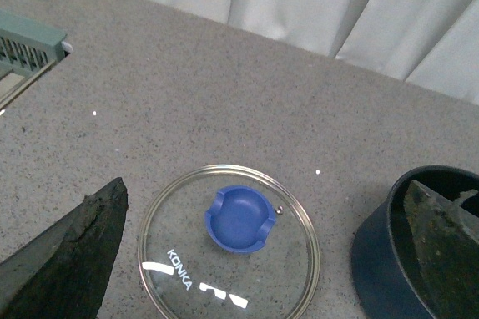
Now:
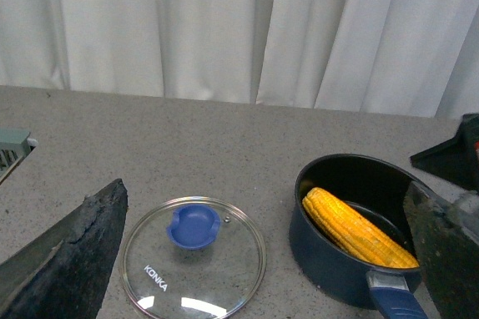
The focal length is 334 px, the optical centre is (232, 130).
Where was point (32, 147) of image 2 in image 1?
[67, 53]
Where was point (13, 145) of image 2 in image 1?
[46, 46]
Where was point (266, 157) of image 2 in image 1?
[337, 133]
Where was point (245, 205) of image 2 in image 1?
[302, 193]
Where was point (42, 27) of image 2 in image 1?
out of view
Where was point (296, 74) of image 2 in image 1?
[400, 34]
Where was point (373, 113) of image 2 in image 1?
[478, 105]
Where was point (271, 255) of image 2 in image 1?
[324, 269]
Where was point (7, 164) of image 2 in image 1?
[37, 65]
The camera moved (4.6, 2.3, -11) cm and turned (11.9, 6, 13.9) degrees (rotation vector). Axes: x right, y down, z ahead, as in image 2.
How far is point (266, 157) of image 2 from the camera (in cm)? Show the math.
In image 1: (337, 133)
Lens distortion: small
Without the rotation = (337, 133) rotated by (-11.9, -6, -13.9) degrees = (307, 181)
Parallax in x = 307 − 266 = 41 px
Pixels from centre = 307 − 232 = 75 px
Depth = (focal length × move right − pixels from centre × move ahead) ÷ parallax = (334 × 4.6 − 75 × (-11)) ÷ 41 = (1536.4 − (-825)) ÷ 41 = 2361.4 ÷ 41 = 57.6 cm
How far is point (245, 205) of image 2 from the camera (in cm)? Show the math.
In image 1: (302, 193)
Lens distortion: small
Without the rotation = (302, 193) rotated by (-11.9, -6, -13.9) degrees = (291, 251)
Parallax in x = 291 − 245 = 46 px
Pixels from centre = 291 − 232 = 59 px
Depth = (focal length × move right − pixels from centre × move ahead) ÷ parallax = (334 × 4.6 − 59 × (-11)) ÷ 46 = (1536.4 − (-649)) ÷ 46 = 2185.4 ÷ 46 = 47.5 cm
